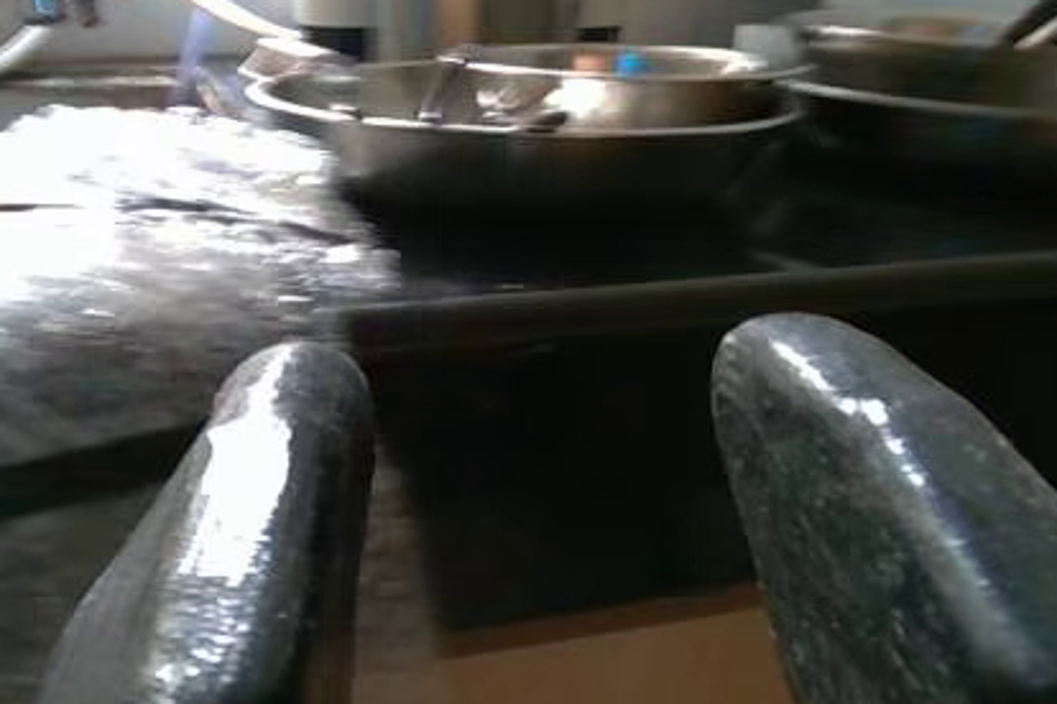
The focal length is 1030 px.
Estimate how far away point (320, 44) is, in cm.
61.3
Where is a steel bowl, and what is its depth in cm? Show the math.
Pixel: (397, 161)
Edges: (293, 128), (764, 149)
Apparent span = sqrt((764 - 293)^2 + (149 - 128)^2) = 471 px
True span: about 14.0 cm
Depth = focal length * true span / apparent span = 1030 * 14.0 / 471 = 30.6 cm
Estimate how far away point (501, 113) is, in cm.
33.0
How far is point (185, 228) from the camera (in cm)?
22.6
